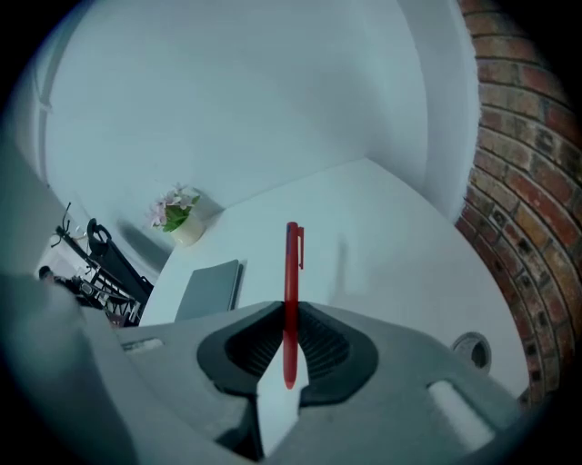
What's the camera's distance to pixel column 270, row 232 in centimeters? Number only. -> 30.4
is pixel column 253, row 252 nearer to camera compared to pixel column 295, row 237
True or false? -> False
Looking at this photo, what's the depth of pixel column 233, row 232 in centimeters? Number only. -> 37.0
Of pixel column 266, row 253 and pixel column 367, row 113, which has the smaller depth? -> pixel column 266, row 253
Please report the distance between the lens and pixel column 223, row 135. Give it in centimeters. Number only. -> 34.5
